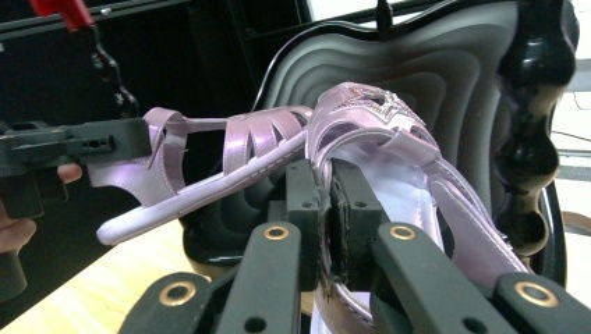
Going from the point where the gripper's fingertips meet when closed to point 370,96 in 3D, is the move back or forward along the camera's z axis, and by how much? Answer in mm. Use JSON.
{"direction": "forward", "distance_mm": 34}

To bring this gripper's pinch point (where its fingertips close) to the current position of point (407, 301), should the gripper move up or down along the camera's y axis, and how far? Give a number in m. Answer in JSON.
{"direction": "down", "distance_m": 0.017}

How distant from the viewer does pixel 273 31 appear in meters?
1.25

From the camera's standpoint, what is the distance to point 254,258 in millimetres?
64

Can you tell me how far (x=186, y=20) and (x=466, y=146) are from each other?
126.7 centimetres

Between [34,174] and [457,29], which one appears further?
[457,29]

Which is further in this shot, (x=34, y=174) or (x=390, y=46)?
(x=390, y=46)

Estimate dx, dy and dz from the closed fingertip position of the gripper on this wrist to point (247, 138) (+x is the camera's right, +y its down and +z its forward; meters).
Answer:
(-0.041, -0.028, 0.097)

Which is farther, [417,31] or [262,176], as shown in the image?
[417,31]

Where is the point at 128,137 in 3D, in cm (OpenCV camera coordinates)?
(-9.9, -1.8, 18.0)

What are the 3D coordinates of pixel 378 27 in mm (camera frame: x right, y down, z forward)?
(84, -140, 300)

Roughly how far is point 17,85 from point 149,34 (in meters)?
0.44

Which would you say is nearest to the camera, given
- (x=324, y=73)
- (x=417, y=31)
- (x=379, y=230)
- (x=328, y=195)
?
(x=379, y=230)

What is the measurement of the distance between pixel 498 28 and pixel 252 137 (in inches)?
8.30

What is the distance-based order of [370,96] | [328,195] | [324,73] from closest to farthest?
[328,195]
[370,96]
[324,73]

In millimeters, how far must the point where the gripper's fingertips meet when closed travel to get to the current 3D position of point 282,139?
100

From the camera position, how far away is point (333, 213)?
3.44 inches

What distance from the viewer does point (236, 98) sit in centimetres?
142.5

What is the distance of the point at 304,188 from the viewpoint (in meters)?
0.09

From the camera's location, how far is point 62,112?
0.91 m

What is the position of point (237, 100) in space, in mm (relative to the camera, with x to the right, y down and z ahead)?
(-267, -315, 1433)

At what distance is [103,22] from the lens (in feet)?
3.19

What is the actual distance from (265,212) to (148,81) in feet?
3.47

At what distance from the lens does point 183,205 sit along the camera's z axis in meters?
0.20

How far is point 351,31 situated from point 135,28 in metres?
1.02

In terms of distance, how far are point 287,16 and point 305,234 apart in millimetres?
1309

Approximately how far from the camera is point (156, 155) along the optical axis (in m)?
0.19
